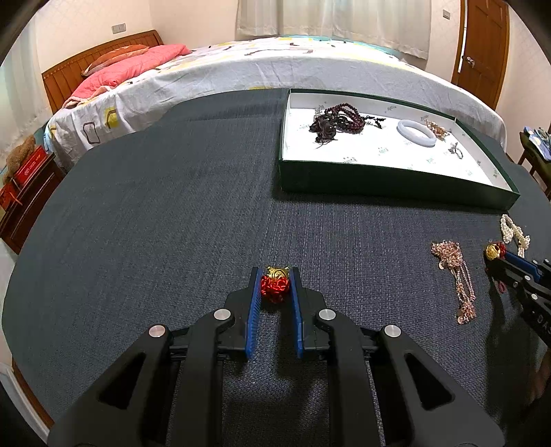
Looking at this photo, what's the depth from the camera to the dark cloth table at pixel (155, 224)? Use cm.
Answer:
17.2 centimeters
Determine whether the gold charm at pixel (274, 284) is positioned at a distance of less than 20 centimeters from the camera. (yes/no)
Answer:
Yes
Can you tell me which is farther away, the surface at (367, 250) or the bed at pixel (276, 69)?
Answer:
The bed at pixel (276, 69)
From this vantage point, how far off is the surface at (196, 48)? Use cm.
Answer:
133.4 centimeters
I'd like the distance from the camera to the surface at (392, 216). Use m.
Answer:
0.164 meters
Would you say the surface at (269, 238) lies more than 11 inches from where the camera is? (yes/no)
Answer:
No
